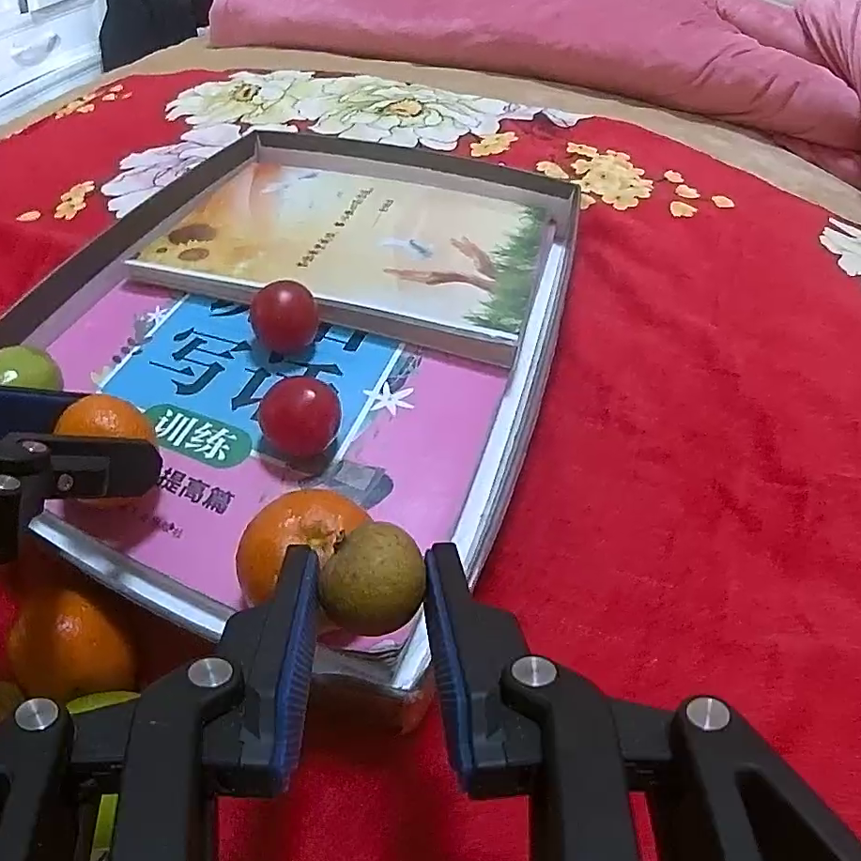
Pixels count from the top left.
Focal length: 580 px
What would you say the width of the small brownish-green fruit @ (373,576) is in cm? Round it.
2 cm
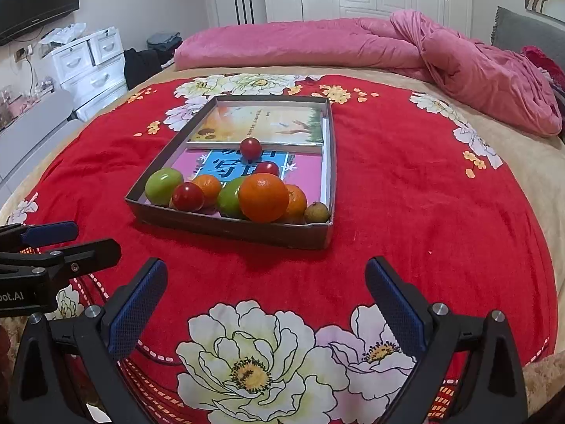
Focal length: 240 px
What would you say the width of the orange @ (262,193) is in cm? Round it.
4 cm
